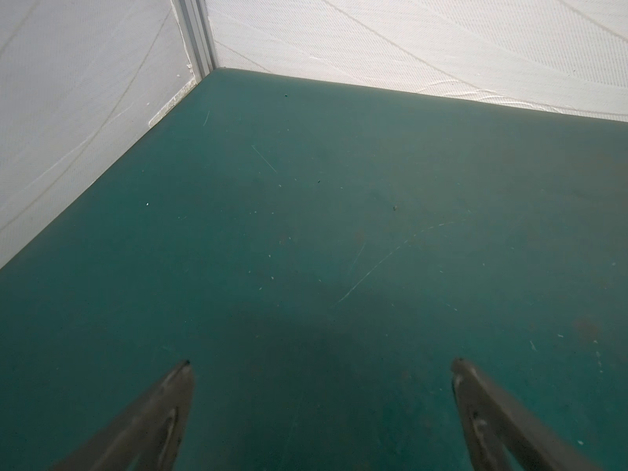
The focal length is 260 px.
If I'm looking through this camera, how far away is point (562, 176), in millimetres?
255 millimetres
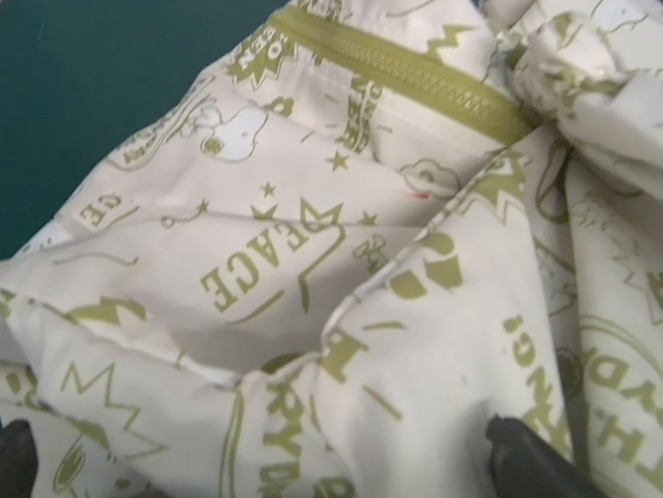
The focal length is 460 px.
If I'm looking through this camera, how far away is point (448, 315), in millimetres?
111 millimetres
